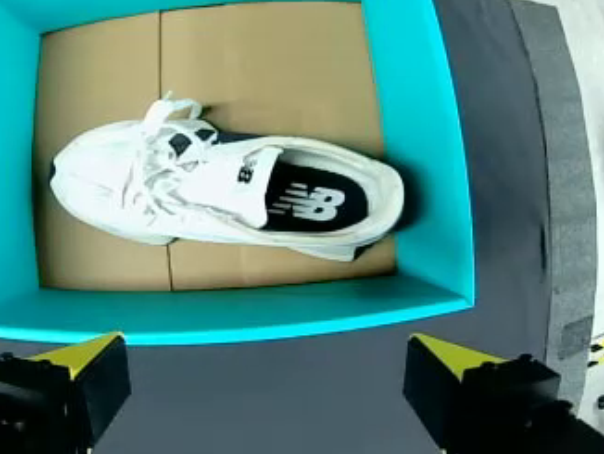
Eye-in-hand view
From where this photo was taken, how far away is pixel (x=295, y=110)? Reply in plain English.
From the viewpoint of this photo, pixel (x=295, y=110) is 35.3 cm away.
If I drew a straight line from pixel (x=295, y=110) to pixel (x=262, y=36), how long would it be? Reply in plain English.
The estimated distance from pixel (x=262, y=36) to pixel (x=295, y=110) is 8.4 cm.
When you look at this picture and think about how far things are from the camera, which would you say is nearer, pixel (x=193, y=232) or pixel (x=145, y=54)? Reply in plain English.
Between pixel (x=193, y=232) and pixel (x=145, y=54), the lens is nearest to pixel (x=193, y=232).
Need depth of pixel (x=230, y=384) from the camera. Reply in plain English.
Pixel (x=230, y=384) sits 35.7 cm from the camera.
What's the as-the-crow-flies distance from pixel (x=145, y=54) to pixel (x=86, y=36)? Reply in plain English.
The estimated distance from pixel (x=86, y=36) to pixel (x=145, y=54) is 7.7 cm.
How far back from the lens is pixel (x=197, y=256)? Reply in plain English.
From the viewpoint of this photo, pixel (x=197, y=256) is 34.4 cm away.
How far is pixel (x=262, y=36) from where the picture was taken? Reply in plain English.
Relative to the camera, pixel (x=262, y=36) sits at a depth of 34.7 cm.
